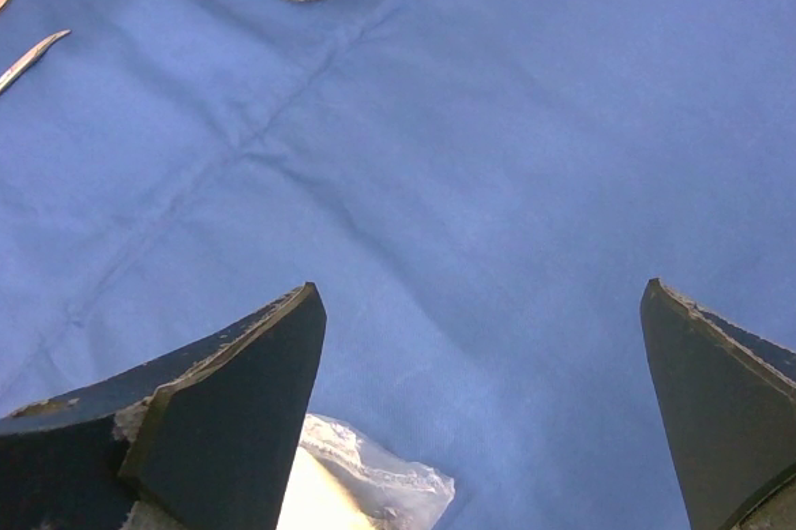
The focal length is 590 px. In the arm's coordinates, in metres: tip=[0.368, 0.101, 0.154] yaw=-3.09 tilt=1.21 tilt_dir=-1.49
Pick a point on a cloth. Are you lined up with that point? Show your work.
Cloth: pixel (716, 97)
Spot straight below the gripper: (508, 360)
Offset right in the image: about 0.113 m
Offset up in the image: about 0.135 m
Image right, in the arm's axes = (cos(yaw), sin(yaw)) = (cos(-3.09), sin(-3.09)) = (-0.999, -0.052)
Image up, in the arm's axes = (-sin(yaw), cos(yaw)) = (0.052, -0.999)
Move = offset right * image right + offset up * image up = 0.113 * (-0.999, -0.052) + 0.135 * (0.052, -0.999) = (-0.106, -0.141) m
Goal = tip + move = (0.368, 0.101) + (-0.106, -0.141) = (0.262, -0.040) m
Distance to move = sqrt((-0.106)^2 + (-0.141)^2) = 0.176 m
Lined up (within 0.02 m)? 0.176 >= 0.02, so no
